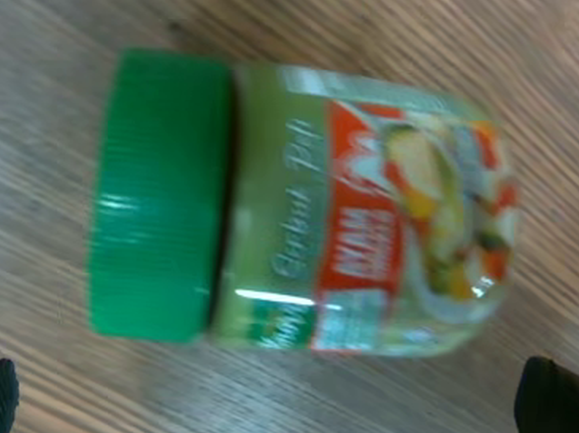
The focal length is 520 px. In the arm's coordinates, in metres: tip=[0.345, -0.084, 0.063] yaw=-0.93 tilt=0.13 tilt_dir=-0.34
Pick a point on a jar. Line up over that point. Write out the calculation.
Jar: pixel (308, 194)
Where the gripper would land: (250, 351)
Gap right in the image ≈ 0.010 m
Gap up in the image ≈ 0.034 m
Image right, in the arm's axes = (cos(yaw), sin(yaw)) = (cos(-0.93), sin(-0.93)) = (0.598, -0.802)
Image up, in the arm's axes = (-sin(yaw), cos(yaw)) = (0.802, 0.598)
Move = gap right · image right + gap up · image up = 0.010 · (0.598, -0.802) + 0.034 · (0.802, 0.598) = (0.033, 0.012) m
New position = tip + move = (0.345, -0.084) + (0.033, 0.012) = (0.378, -0.072) m
Distance to move = √(0.033² + 0.012²) = 0.035 m
Lined up before moving (within 0.02 m)? 0.035 ≥ 0.02, so no
